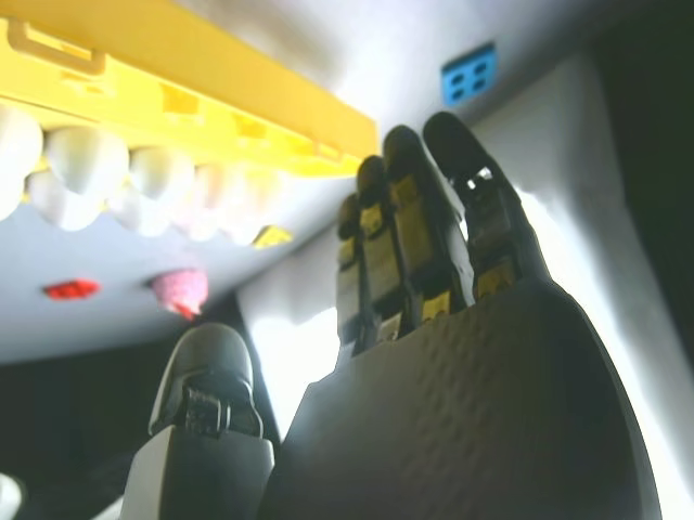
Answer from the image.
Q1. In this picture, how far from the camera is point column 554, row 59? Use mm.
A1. 362 mm.

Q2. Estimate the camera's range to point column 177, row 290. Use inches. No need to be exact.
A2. That's 20 in.

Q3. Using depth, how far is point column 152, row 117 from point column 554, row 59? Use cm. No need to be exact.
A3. Estimated: 37 cm.

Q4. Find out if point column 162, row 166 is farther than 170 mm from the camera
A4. Yes.

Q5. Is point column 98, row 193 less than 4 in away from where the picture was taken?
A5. No.

